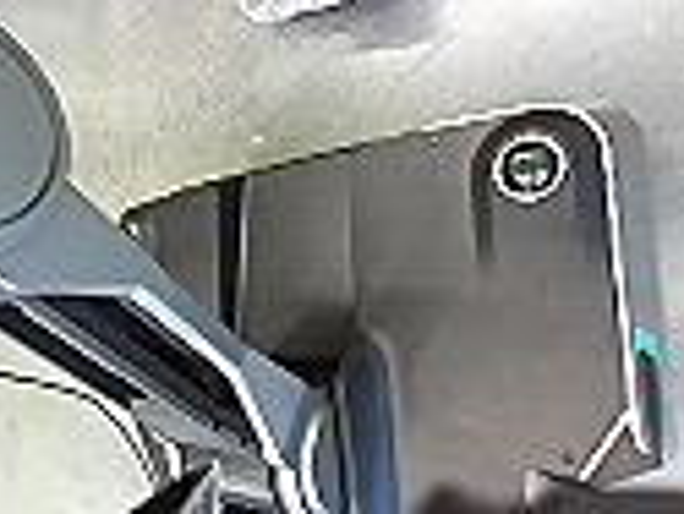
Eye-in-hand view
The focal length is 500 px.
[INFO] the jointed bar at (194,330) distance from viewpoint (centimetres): 31.6
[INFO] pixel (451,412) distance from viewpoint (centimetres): 43.5
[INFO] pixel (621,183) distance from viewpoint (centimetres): 39.6
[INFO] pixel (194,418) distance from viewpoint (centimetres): 37.1
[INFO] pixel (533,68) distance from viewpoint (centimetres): 65.8
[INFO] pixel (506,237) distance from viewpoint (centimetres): 42.0
